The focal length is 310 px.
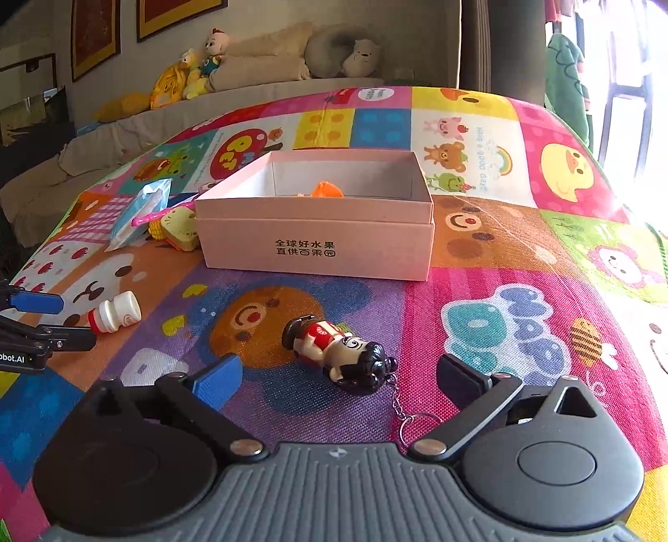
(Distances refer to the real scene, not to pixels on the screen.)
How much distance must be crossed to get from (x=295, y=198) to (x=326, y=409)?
15.0cm

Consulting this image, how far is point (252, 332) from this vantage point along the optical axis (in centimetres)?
20.8

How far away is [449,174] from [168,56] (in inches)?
70.46

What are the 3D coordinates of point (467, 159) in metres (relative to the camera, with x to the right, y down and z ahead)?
(0.205, -0.194, 0.437)

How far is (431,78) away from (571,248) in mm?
1140

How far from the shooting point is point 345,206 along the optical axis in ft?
0.737

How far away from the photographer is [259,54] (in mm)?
1081

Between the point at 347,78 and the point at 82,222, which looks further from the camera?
the point at 347,78

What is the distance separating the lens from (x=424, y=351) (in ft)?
0.618

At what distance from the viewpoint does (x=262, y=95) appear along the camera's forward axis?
1.100 metres

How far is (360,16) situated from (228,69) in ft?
2.058

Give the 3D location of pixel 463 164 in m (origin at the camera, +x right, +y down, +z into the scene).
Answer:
(0.197, -0.184, 0.437)

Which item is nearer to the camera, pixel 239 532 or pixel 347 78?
pixel 239 532

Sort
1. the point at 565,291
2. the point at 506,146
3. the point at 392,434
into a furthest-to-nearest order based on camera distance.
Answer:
the point at 506,146 → the point at 565,291 → the point at 392,434

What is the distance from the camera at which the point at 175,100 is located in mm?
1262

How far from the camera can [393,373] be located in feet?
0.576

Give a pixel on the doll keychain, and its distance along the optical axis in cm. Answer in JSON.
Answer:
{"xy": [340, 355], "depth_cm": 15.5}

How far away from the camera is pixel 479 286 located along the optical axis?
0.776 feet
